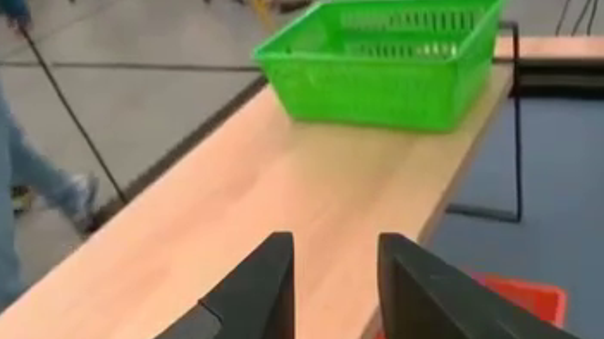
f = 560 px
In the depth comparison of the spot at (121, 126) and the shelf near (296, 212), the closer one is the shelf near (296, 212).
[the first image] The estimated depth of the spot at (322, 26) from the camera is 455mm.
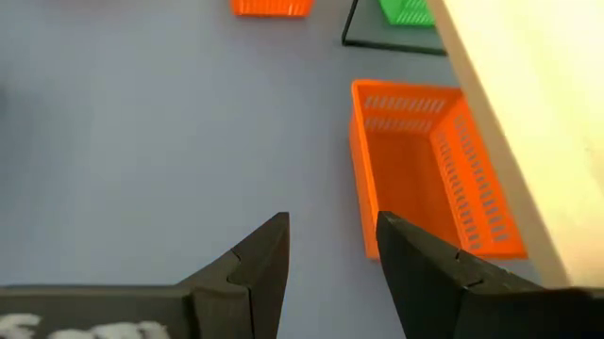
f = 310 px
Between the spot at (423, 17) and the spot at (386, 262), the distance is 396mm.
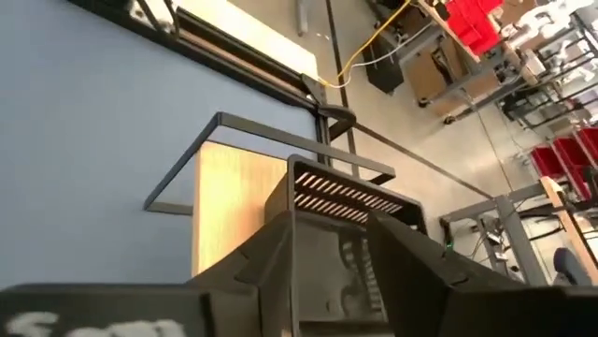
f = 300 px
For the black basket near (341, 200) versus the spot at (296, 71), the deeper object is the spot at (296, 71).
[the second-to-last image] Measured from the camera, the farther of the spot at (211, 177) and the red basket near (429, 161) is the red basket near (429, 161).
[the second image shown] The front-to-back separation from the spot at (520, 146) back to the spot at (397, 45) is 249mm.
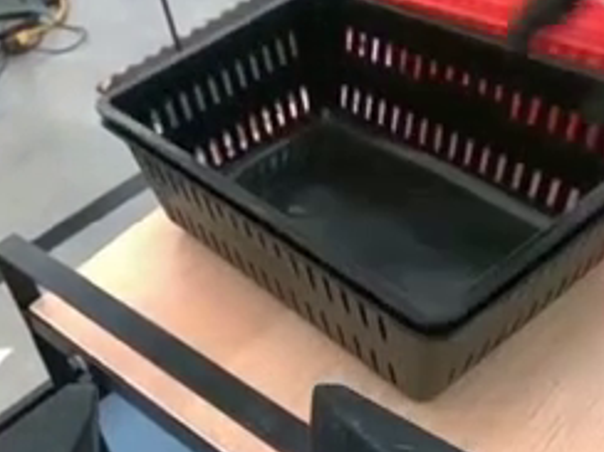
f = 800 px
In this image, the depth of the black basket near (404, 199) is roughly 321mm.
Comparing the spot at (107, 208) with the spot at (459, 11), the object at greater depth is the spot at (107, 208).
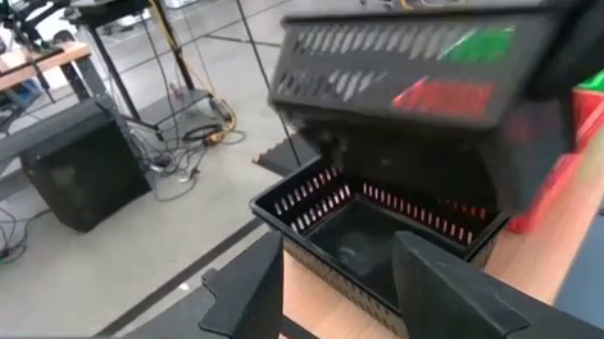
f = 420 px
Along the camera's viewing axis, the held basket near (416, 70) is 183mm out.
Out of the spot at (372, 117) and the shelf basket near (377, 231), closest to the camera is the spot at (372, 117).
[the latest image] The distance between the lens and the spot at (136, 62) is 4022mm.
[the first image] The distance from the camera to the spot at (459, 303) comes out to 75mm.
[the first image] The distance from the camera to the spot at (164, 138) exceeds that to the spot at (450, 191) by 2472mm.
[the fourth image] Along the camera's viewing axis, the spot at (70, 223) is 1973mm out.
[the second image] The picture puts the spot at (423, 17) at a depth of 392mm.
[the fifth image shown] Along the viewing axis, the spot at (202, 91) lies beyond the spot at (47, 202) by 1152mm.
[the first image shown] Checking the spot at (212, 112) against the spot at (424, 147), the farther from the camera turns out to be the spot at (212, 112).
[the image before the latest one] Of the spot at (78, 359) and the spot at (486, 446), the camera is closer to the spot at (486, 446).
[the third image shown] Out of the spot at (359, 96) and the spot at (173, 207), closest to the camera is the spot at (173, 207).
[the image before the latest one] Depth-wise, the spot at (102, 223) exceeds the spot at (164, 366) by 1731mm.
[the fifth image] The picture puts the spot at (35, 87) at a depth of 2978mm.
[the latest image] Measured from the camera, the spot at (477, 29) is 170mm away.
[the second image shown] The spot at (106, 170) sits 250mm from the camera.
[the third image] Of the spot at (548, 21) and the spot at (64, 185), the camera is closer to the spot at (64, 185).
